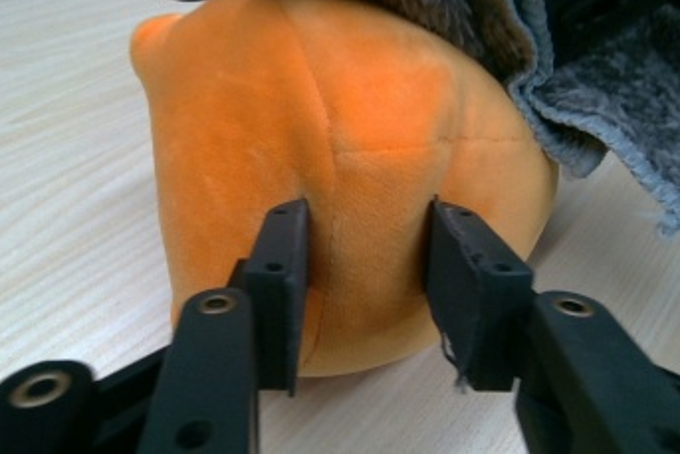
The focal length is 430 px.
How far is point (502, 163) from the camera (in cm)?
12.3
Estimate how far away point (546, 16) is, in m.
0.116
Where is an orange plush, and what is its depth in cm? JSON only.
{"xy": [320, 106], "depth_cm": 10.5}
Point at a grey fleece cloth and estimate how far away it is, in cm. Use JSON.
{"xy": [645, 100], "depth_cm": 12.1}
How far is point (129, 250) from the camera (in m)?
0.184
